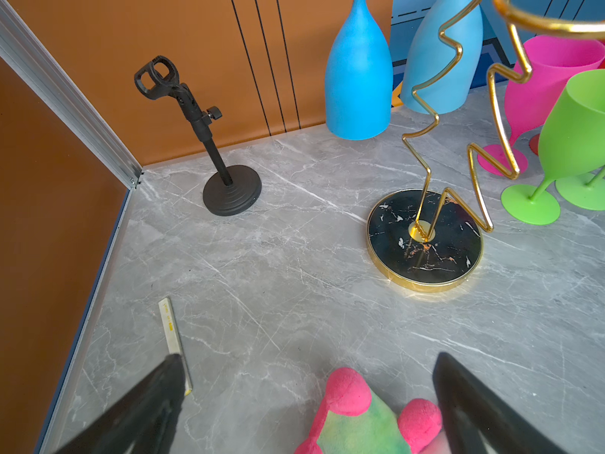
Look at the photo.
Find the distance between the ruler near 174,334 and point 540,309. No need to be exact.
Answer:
about 46 centimeters
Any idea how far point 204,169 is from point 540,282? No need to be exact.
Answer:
about 59 centimeters
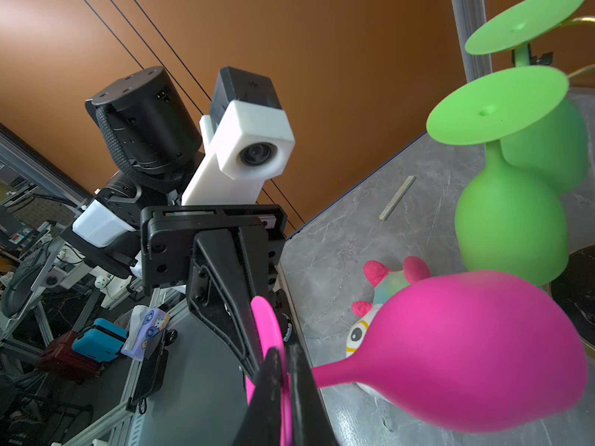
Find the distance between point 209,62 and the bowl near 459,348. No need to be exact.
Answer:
about 63 centimeters
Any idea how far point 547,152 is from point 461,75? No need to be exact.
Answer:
about 60 centimeters
